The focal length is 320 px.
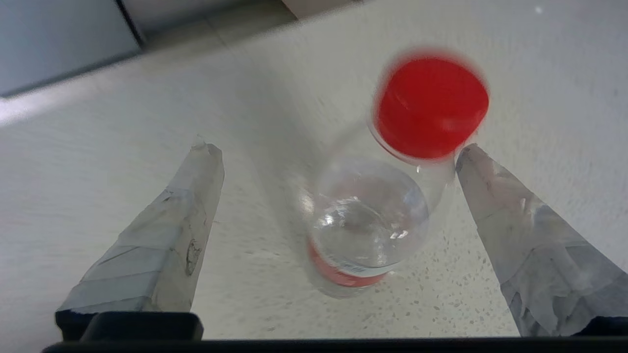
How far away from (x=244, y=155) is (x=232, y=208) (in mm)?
49

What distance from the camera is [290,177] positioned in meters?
0.266

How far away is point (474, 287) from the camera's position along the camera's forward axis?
0.771ft

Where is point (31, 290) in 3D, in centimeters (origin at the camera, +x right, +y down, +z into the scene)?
(-19.7, 7.8, 21.7)

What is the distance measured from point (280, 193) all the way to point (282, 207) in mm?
12

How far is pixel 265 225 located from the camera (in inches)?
9.66

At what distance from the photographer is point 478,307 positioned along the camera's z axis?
0.749 ft

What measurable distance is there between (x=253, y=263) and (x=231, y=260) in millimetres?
16

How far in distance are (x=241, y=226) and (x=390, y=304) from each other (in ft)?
0.407

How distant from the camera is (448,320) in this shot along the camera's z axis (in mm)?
223

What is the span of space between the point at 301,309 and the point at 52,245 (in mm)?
189

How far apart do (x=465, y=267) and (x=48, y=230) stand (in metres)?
0.317

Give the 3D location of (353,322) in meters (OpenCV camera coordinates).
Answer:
(0.027, 0.100, 0.217)

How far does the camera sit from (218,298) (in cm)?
21.8

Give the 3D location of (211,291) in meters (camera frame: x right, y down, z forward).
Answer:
(-0.073, 0.079, 0.220)

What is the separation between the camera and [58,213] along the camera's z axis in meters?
0.240

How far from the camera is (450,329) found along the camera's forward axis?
0.220 meters

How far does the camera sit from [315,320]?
21.6 cm
